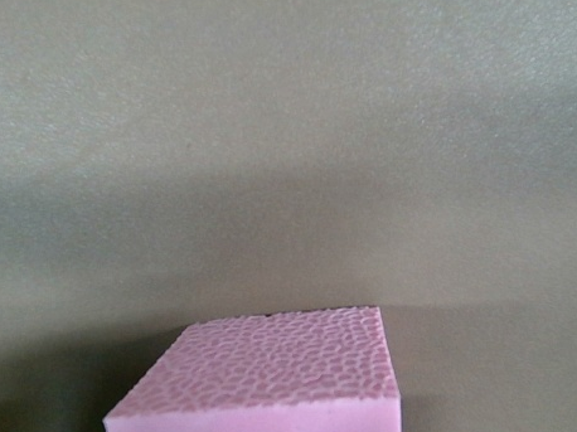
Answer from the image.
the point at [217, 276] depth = 15.5 centimetres
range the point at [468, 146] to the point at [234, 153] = 6.9 centimetres
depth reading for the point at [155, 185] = 15.2 centimetres
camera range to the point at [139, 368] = 16.2 centimetres
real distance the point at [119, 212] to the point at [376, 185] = 7.9 centimetres
